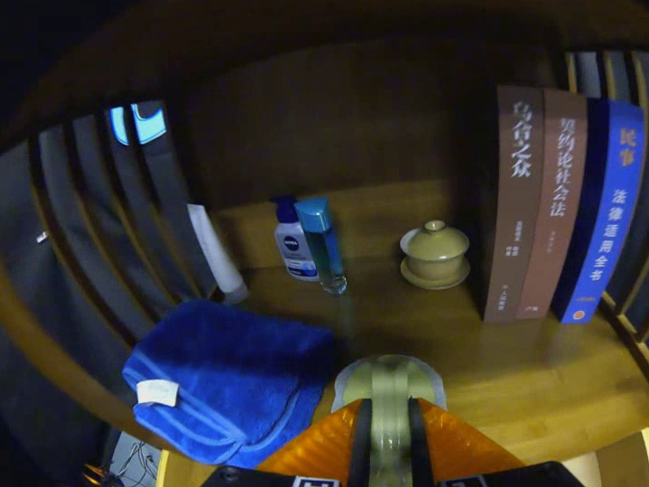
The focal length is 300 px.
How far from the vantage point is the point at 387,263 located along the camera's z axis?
40.6 cm

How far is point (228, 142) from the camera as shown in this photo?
1.231ft

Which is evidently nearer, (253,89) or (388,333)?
(388,333)

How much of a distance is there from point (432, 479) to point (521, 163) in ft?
0.74

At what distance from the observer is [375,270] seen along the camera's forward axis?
1.300 feet

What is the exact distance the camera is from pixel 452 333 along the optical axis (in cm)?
26.5

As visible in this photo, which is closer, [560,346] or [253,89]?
[560,346]

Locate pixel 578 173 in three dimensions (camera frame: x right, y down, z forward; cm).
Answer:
(19.1, -7.4, 16.3)

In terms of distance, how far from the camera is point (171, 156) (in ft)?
1.17

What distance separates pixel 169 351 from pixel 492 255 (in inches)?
12.65

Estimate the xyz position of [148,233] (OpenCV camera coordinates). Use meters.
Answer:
(-0.217, -0.022, 0.315)

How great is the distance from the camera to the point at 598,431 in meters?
0.11

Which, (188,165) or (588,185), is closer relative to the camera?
(588,185)

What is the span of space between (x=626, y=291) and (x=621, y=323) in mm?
43

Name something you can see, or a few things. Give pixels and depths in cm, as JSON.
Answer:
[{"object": "lidded cup", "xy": [434, 254], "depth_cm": 30.4}, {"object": "folded blue towel", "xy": [227, 379], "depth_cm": 21.1}]

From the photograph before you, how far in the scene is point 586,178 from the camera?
16.7 cm

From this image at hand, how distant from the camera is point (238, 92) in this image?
33.5 centimetres

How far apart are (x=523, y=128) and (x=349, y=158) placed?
8.91 inches
